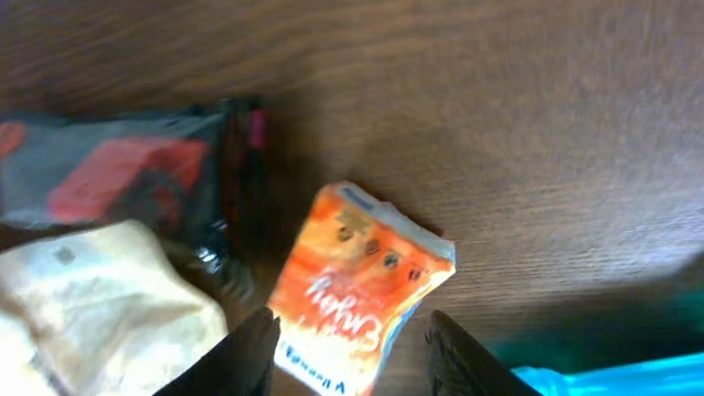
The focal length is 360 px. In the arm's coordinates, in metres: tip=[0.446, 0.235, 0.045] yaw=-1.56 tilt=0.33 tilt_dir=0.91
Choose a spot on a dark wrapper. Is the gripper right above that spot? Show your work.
Dark wrapper: at (131, 175)
Where the gripper would land: (368, 285)
Gap right in the image ≈ -0.100 m
Gap up in the image ≈ 0.032 m
Image right, in the arm's axes = (cos(yaw), sin(yaw)) = (cos(-1.56), sin(-1.56)) = (0.011, -1.000)
Image up, in the arm's axes = (-sin(yaw), cos(yaw)) = (1.000, 0.011)
Move = gap right · image right + gap up · image up = -0.100 · (0.011, -1.000) + 0.032 · (1.000, 0.011) = (0.031, 0.100) m
New position = tip + move = (0.446, 0.235) + (0.031, 0.100) = (0.477, 0.335) m
Length of the move = √(0.031² + 0.100²) = 0.105 m
Lined up (within 0.02 m)? 0.105 ≥ 0.02, so no
